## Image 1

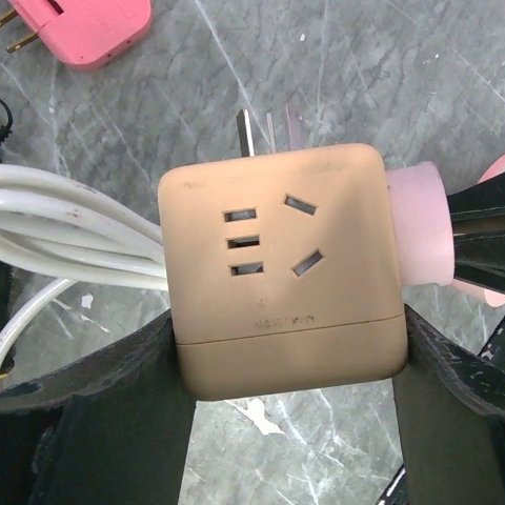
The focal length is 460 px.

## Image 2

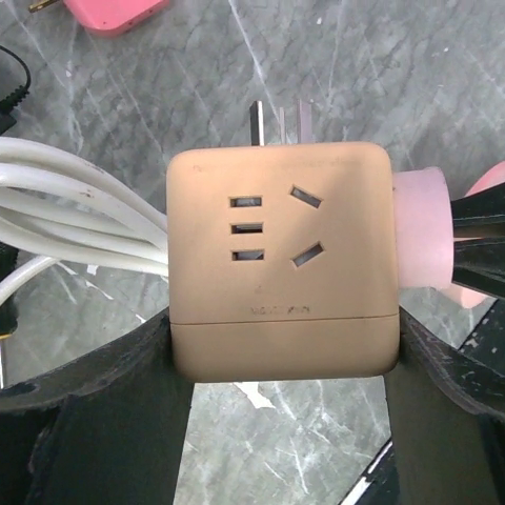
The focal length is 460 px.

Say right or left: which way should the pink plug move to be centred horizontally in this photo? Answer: Right.
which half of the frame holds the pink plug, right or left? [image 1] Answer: Right.
